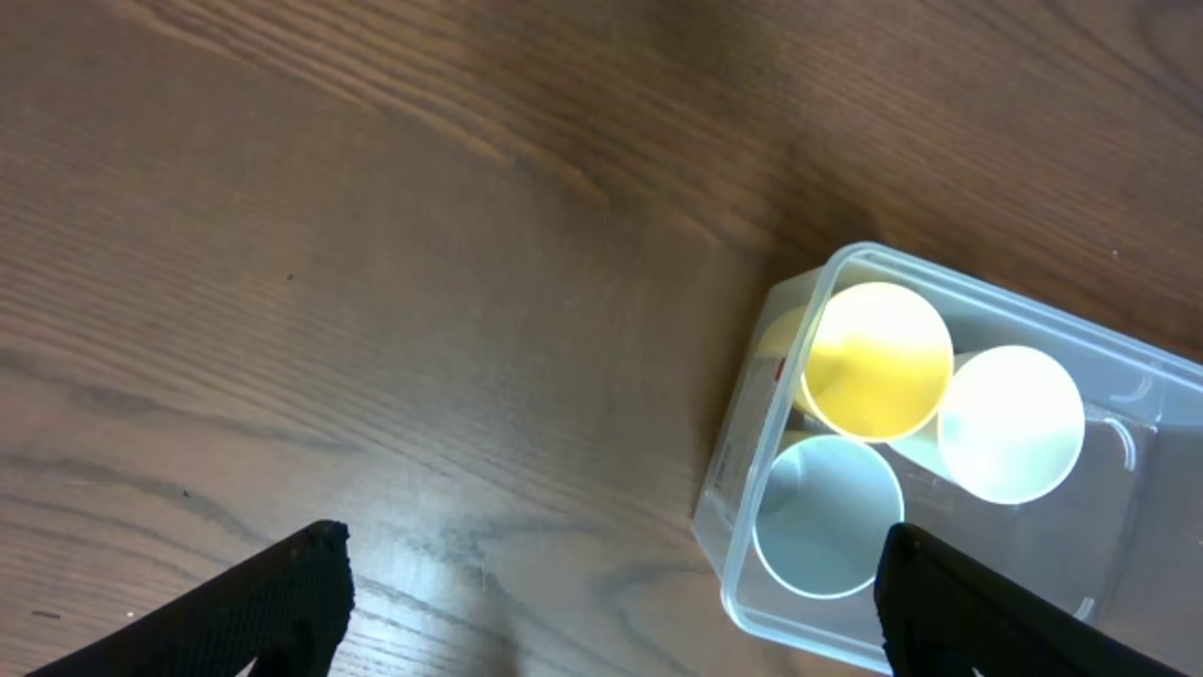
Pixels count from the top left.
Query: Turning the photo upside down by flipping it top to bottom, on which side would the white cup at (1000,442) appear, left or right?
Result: right
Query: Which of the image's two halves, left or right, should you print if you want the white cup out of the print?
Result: left
